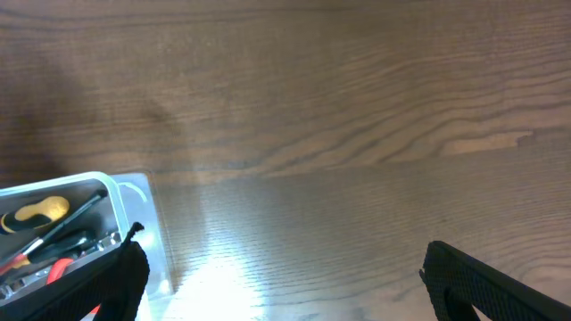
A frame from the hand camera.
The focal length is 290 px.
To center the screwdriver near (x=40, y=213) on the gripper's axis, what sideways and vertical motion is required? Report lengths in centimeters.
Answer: 27 centimeters left, 11 centimeters down
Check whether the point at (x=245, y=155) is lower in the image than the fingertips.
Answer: no
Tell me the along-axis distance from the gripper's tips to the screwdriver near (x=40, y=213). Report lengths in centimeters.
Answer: 19 centimeters
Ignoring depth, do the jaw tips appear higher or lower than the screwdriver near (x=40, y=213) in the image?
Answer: lower
